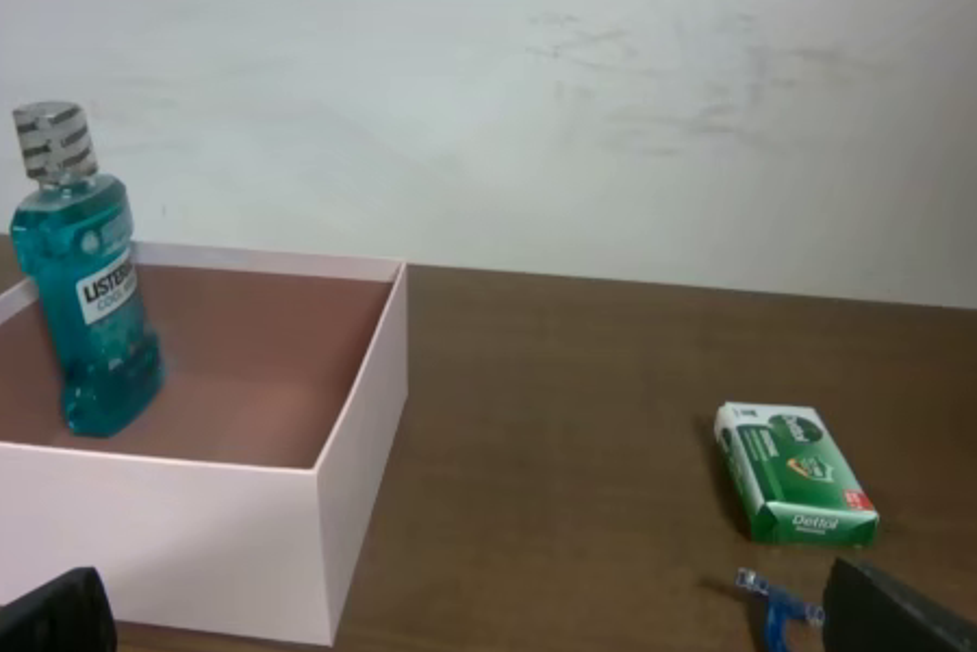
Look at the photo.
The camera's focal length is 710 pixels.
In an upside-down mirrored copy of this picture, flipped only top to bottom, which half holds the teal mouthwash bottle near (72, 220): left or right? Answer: Left.
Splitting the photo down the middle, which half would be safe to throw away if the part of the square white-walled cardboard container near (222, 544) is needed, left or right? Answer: Right.
